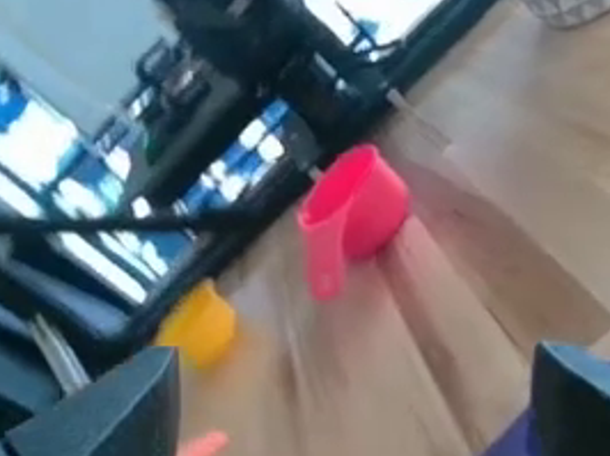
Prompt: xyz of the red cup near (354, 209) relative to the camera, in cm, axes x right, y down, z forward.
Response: 4.3, -2.7, 52.3

